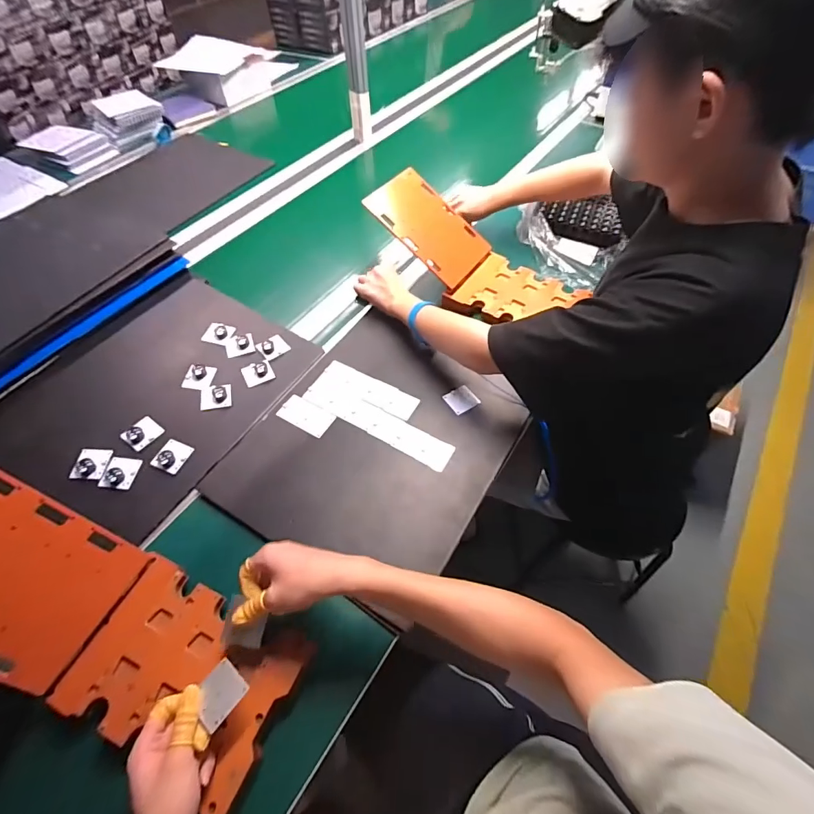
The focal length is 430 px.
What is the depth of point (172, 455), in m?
0.640
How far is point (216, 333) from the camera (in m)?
0.792
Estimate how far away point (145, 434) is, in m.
0.673
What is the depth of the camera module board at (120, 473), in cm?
63.8
